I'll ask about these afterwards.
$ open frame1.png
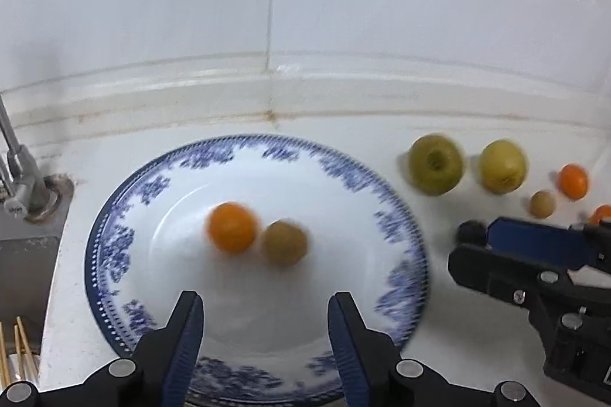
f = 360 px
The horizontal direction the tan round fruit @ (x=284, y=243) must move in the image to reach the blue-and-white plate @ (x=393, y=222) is right.
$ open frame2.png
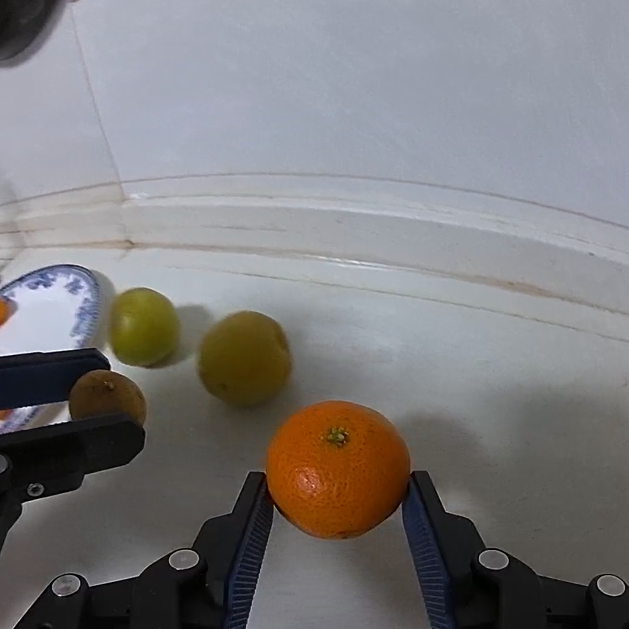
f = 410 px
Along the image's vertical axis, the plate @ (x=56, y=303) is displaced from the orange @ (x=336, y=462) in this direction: up.
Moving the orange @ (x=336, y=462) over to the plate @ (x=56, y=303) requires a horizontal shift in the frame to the left.
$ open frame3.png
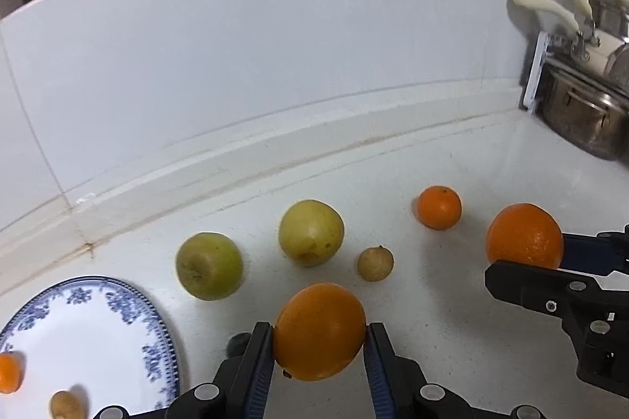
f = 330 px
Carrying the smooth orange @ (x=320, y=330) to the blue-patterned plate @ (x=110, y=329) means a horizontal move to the left in the frame.
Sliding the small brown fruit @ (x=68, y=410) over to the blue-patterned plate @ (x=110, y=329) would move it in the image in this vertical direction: up.
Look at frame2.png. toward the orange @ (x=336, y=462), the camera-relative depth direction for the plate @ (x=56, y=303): closer
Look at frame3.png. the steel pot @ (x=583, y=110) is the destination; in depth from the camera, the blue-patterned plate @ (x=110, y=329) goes farther
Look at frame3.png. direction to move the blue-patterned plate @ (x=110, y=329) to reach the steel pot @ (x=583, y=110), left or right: right
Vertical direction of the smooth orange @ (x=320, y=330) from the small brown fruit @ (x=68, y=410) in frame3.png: up
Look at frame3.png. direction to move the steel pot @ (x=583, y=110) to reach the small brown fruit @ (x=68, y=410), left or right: left
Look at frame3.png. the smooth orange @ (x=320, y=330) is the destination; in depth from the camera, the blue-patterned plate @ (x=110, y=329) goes closer
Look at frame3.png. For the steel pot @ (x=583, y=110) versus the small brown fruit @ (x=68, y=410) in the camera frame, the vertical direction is up.
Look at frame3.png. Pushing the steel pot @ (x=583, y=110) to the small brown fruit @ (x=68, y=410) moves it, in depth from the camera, closer
